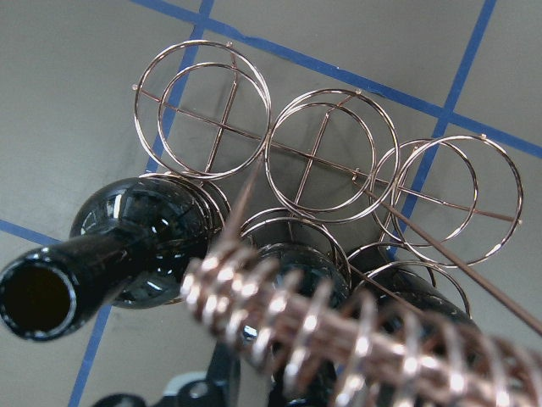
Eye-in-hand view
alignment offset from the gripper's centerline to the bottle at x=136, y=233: Left 76 mm and up 42 mm.
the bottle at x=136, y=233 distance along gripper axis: 28 mm.
